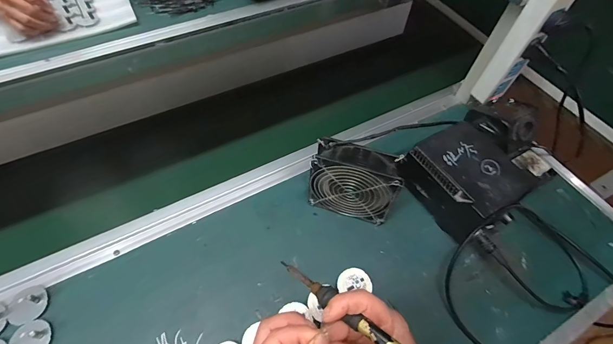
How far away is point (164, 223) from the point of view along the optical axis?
49.3 centimetres

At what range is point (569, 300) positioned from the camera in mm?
424

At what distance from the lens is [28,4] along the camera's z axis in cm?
64.4

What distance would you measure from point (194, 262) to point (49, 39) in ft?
2.054

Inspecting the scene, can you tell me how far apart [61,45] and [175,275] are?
60.2 cm

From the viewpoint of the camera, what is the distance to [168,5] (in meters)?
0.776

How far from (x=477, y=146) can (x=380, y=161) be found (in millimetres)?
165

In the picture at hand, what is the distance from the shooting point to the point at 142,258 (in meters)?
0.445

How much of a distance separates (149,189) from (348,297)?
0.512m

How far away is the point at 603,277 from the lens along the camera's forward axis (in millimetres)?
435

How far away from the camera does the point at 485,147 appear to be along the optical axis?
457 millimetres

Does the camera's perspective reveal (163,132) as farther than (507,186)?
Yes

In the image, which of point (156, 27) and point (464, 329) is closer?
point (464, 329)

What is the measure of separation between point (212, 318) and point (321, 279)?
152mm

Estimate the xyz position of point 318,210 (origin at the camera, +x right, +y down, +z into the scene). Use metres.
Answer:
(0.019, 0.060, 0.488)

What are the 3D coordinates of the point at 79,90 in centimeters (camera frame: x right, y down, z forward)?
(-43.8, -15.9, 60.4)

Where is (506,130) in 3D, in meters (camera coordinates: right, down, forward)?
(0.330, -0.069, 0.517)

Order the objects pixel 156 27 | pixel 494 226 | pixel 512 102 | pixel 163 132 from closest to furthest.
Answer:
1. pixel 494 226
2. pixel 512 102
3. pixel 163 132
4. pixel 156 27

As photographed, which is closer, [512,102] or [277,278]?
[277,278]

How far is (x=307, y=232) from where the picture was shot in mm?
471

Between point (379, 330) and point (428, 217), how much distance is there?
0.843ft

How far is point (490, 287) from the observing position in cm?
43.5

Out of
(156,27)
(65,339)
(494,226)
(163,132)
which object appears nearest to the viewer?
(65,339)
